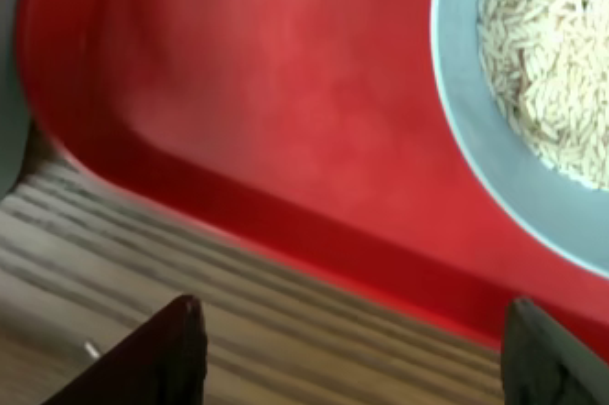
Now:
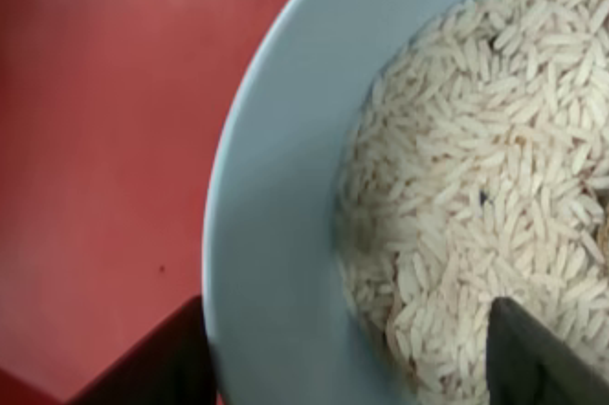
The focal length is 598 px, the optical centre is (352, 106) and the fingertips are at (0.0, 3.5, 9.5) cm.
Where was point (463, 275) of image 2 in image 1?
[571, 59]
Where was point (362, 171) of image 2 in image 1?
out of view
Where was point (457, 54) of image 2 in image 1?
out of view
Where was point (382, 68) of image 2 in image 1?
out of view
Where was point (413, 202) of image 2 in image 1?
[534, 12]
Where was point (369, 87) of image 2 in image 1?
out of view
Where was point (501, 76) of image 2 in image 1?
out of view
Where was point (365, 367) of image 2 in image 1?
[503, 128]
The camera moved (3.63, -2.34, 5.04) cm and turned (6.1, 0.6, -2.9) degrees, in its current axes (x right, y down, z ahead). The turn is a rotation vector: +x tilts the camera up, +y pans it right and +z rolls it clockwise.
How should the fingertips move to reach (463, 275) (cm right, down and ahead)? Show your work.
Same point in image 1: (571, 59)
Lens distortion: small
Corrected for the turn = (571, 59) rotated by (-6.1, -0.6, 2.9) degrees = (564, 134)
Parallax in y = 134 - 275 = -141 px
Pixels from centre = 134 - 106 = 28 px
Depth = (focal length × move down - pixels from centre × move ahead) / parallax = (598 × (-2.34) - 28 × 5.04) / (-141) = (-1399.32 - 141.12) / (-141) = -1540.44 / (-141) = 10.9 cm
Right of the camera = (x - centre x) × depth / focal length = (463 - 352) × 10.9 / 598 = 2.0 cm
Down from the camera = (y - centre y) × depth / focal length = (275 - 106) × 10.9 / 598 = 3.1 cm
Offset = (right, down, depth) - fingertips = (2.0, 3.1, 10.9) - (0.0, 3.5, 9.5) = (2.0, -0.4, 1.4) cm
Between the fingers? maybe
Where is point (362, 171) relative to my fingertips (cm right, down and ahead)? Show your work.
Same point in image 1: out of view, so can't triangulate
Depth ≈ 11.2 cm
Right of the camera = (x - centre x) × depth / focal length = (362 - 352) × 11.2 / 598 = 0.2 cm
Down from the camera = (y - centre y) × depth / focal length = (171 - 106) × 11.2 / 598 = 1.2 cm
Offset = (right, down, depth) - fingertips = (0.2, 1.2, 11.2) - (0.0, 3.5, 9.5) = (0.2, -2.3, 1.7) cm
Between the fingers? no
